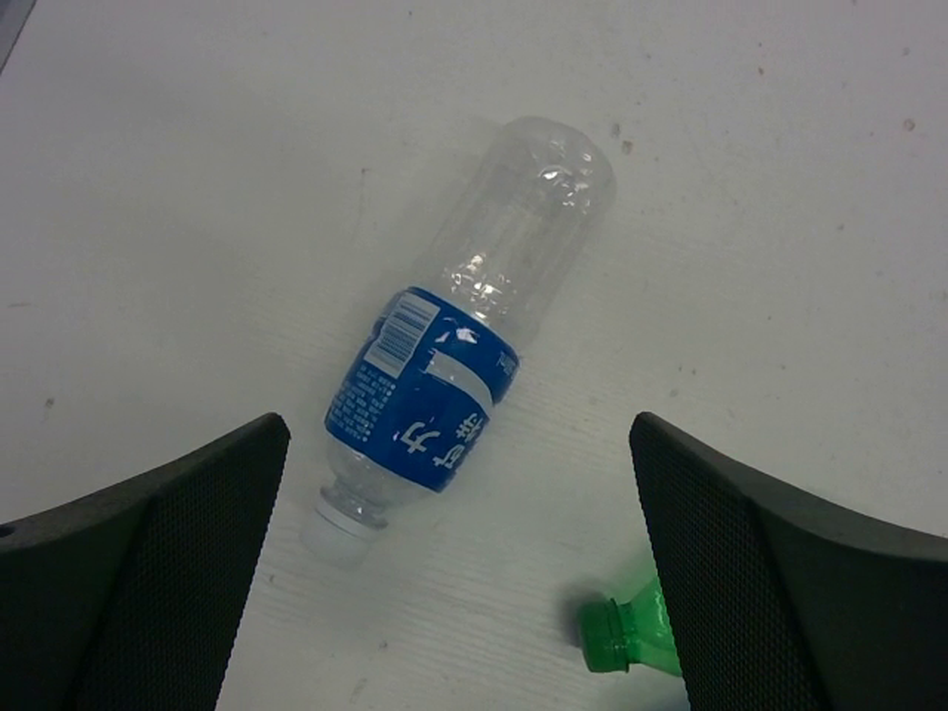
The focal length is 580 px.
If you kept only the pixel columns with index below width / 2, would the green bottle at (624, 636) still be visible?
No
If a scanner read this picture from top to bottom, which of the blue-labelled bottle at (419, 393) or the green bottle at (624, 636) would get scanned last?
The green bottle
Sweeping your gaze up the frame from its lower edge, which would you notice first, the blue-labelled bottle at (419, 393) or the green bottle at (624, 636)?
The green bottle
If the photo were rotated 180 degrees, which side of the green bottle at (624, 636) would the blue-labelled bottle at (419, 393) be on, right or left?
Right
